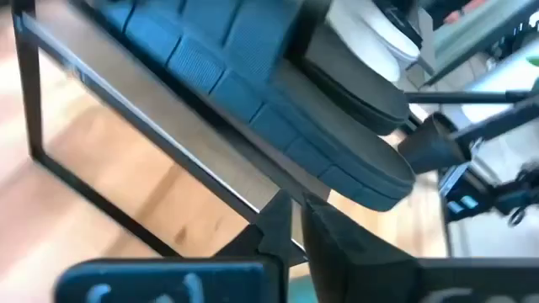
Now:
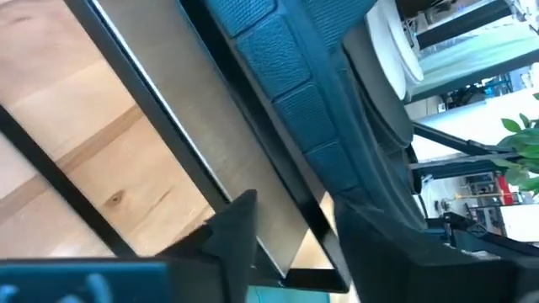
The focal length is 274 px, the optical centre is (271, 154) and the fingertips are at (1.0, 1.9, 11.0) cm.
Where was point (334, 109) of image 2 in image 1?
[288, 117]
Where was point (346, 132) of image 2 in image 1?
[303, 129]
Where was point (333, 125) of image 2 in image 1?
[293, 127]
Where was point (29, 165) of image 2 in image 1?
[116, 223]
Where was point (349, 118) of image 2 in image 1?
[300, 119]
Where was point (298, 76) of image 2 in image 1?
[254, 104]
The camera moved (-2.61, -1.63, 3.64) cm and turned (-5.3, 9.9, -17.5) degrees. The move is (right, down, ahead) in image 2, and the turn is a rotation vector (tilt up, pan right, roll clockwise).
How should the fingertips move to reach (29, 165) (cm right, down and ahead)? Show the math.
In image 1: (116, 223)
Lens distortion: small
Without the rotation = (116, 223) rotated by (5.3, -9.9, 17.5) degrees = (37, 141)
Shift in y = 141 - 165 = -24 px
Pixels from centre = 141 - 154 = -13 px
Depth = (focal length * move down - pixels from centre * move ahead) / shift = (274 * (-1.63) - (-13) * 3.64) / (-24) = (-446.62 - (-47.32)) / (-24) = -399.3 / (-24) = 16.6 cm
Right of the camera: about -14.9 cm
Down from the camera: about 0.7 cm
From the fingertips = (right, down, depth) - fingertips = (-14.9, 0.7, 16.6) - (1.0, 1.9, 11.0) = (-15.9, -1.2, 5.6) cm
Between the fingers? no
